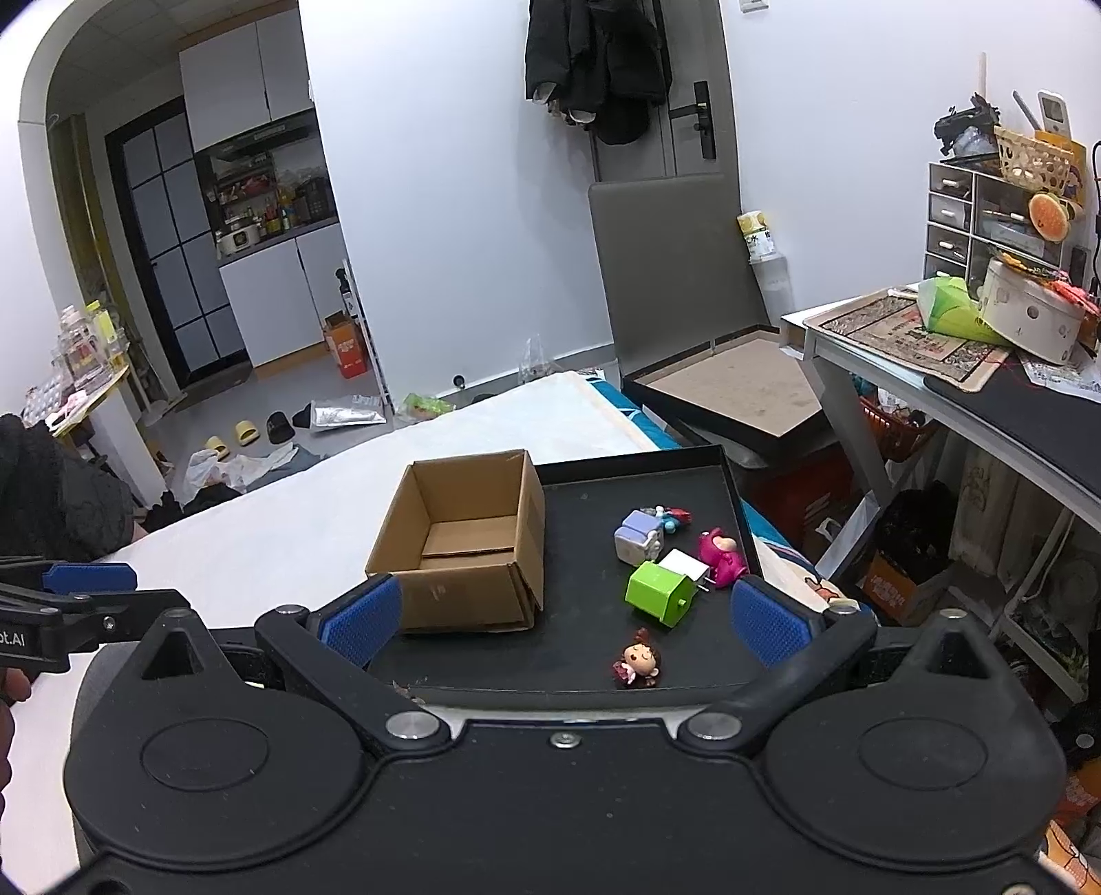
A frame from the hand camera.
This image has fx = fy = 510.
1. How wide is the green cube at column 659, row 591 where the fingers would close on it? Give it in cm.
~6.4 centimeters.
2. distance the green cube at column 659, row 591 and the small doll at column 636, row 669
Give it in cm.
~7.8 centimeters.
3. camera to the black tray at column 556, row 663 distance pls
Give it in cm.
~46.9 centimeters.
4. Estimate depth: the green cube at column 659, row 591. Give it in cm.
~46.4 centimeters.
